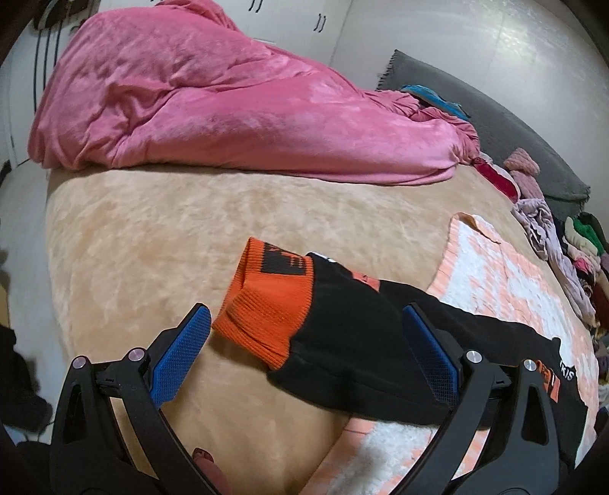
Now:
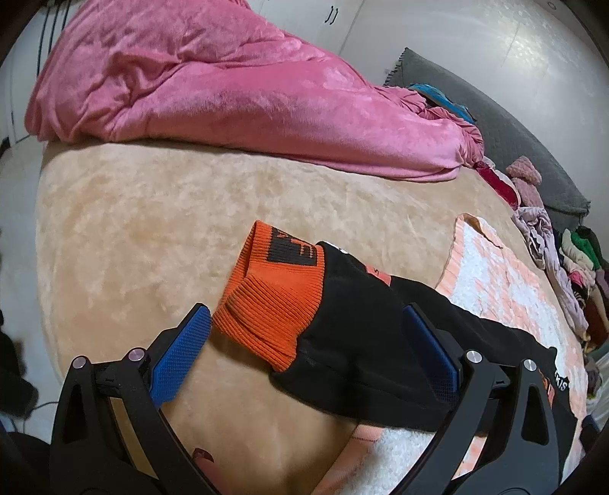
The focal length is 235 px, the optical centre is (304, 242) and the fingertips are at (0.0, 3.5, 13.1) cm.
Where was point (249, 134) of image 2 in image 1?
[242, 154]
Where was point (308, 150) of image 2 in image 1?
[300, 165]
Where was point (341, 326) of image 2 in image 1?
[330, 328]
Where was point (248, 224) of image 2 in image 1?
[244, 240]
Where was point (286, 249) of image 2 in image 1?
[277, 261]
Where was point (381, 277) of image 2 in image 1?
[369, 282]
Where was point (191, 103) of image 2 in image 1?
[186, 129]
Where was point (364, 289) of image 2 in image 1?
[352, 294]
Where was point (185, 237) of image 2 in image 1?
[188, 256]
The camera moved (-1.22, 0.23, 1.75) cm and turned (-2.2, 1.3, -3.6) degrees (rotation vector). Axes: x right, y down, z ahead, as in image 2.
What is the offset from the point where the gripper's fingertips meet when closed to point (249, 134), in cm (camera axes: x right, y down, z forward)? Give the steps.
Match in image 1: (242, 154)
Lens distortion: small
Without the rotation = (242, 154) rotated by (2.2, -1.3, 3.6) degrees = (241, 139)
Disparity in x = 241 - 249 = -8 px, too small to triangulate
Depth by eye ≈ 28.0 cm
Right of the camera ≈ -7.2 cm
Down from the camera ≈ -14.2 cm
From the fingertips = (right, down, depth) - fingertips = (-7.2, -14.2, 28.0) - (0.0, 3.5, 13.1) = (-7.2, -17.7, 14.9) cm
Between the fingers? no
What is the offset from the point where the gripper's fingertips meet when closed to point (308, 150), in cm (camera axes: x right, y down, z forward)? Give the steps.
Match in image 1: (300, 165)
Lens distortion: small
Without the rotation = (300, 165) rotated by (2.2, -1.3, 3.6) degrees = (300, 155)
Disparity in x = 300 - 308 = -8 px, too small to triangulate
Depth by eye ≈ 32.6 cm
Right of the camera ≈ 0.6 cm
Down from the camera ≈ -13.5 cm
From the fingertips = (right, down, depth) - fingertips = (0.6, -13.5, 32.6) - (0.0, 3.5, 13.1) = (0.6, -17.0, 19.5) cm
Between the fingers? no
